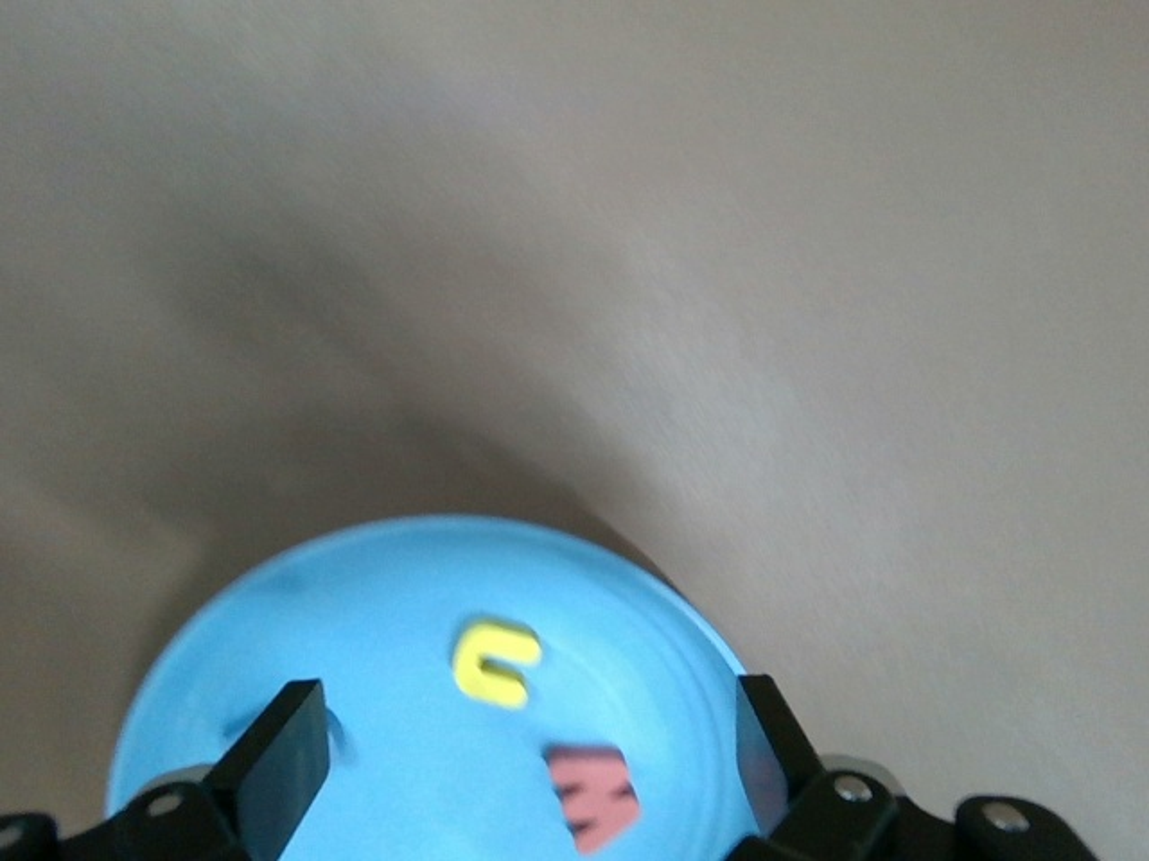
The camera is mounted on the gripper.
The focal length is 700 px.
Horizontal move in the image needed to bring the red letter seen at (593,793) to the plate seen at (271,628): left.
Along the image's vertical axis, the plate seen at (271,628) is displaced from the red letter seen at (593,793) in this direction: up.
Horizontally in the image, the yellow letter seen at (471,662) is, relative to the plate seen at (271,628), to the right.
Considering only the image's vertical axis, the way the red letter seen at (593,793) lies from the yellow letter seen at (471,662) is down.
